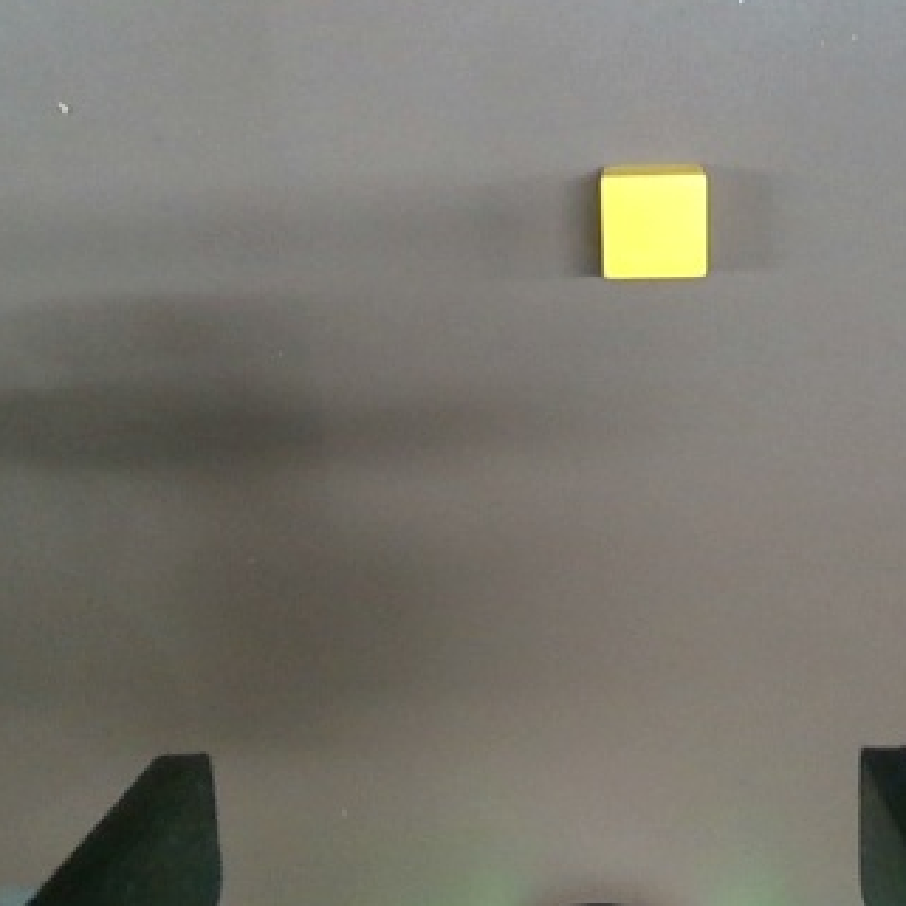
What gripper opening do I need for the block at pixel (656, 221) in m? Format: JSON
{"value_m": 0.052}

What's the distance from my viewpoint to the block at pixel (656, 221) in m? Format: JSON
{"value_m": 0.521}

